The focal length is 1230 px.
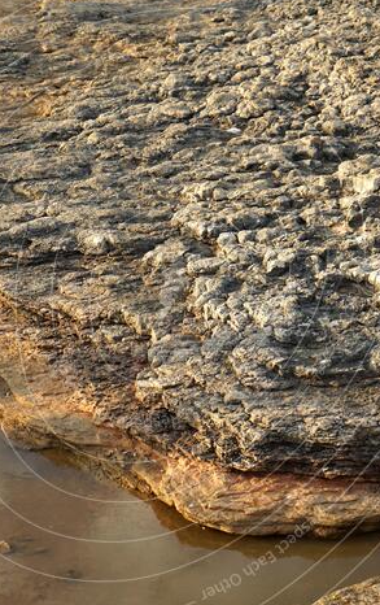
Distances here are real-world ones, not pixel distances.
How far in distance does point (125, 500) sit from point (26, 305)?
190cm

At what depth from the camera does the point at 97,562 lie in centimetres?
738

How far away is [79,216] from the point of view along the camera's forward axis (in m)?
9.64

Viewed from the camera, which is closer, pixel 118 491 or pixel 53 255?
pixel 118 491

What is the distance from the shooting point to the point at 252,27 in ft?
39.5

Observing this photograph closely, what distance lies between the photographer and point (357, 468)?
763cm

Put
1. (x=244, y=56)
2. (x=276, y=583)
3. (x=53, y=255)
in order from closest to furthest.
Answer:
(x=276, y=583), (x=53, y=255), (x=244, y=56)

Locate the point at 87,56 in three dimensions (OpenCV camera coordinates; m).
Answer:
(-1.00, -2.40, 12.10)

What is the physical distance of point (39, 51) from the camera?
12.3 metres

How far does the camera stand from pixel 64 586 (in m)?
7.19

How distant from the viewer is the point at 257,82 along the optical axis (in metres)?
11.0

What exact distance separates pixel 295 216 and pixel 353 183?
0.61 m

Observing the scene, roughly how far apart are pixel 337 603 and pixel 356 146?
4505 millimetres

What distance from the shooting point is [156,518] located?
772cm

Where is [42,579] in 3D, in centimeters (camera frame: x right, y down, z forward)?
(-87, 163, 724)

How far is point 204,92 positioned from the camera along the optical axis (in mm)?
11079

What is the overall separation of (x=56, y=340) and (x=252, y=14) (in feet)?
16.2

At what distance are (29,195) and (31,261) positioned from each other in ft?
2.83

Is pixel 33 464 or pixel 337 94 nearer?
pixel 33 464

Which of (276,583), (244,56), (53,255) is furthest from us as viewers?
(244,56)

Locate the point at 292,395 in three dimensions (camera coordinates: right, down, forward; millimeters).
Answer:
(655, 593, 7888)

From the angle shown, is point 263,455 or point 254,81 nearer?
point 263,455

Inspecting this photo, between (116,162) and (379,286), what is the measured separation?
9.34 ft
